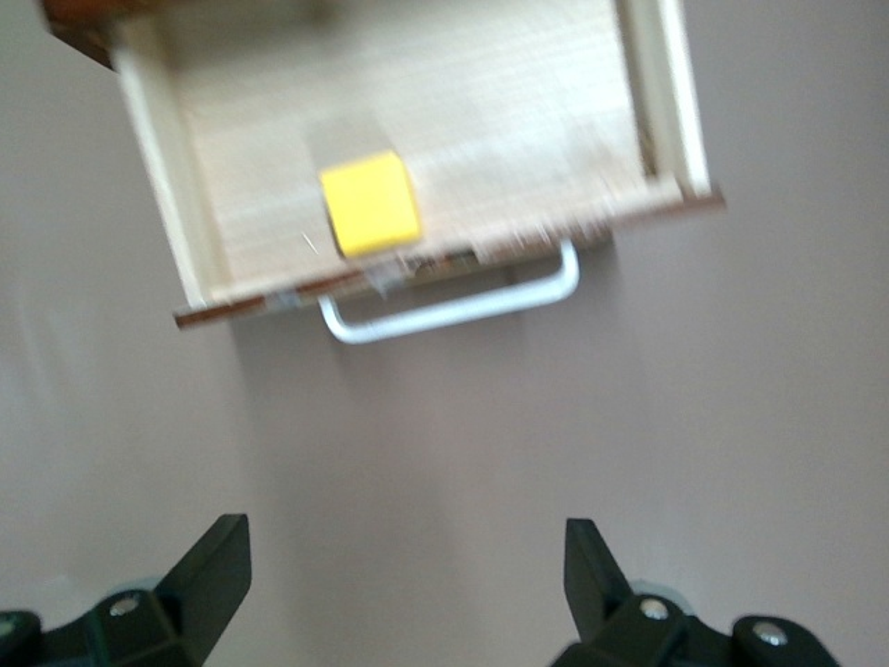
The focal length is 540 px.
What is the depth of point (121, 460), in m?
0.521
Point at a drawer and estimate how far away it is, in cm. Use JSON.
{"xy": [542, 121], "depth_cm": 35.4}
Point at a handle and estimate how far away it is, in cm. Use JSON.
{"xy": [553, 288], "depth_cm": 33.6}
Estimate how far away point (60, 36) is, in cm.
31.5
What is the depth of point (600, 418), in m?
0.491
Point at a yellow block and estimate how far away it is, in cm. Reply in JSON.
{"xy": [368, 193], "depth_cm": 32.1}
